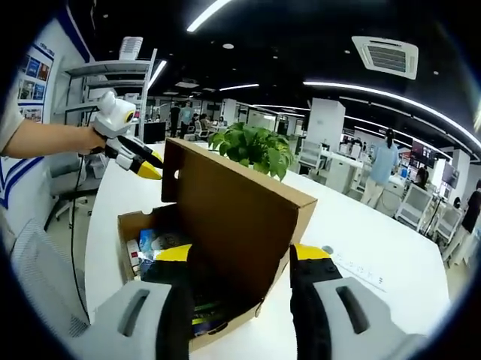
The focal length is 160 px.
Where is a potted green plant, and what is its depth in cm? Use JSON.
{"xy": [258, 148], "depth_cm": 60.5}
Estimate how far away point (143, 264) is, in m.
0.204
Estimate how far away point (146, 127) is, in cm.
215.6
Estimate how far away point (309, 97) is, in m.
4.910
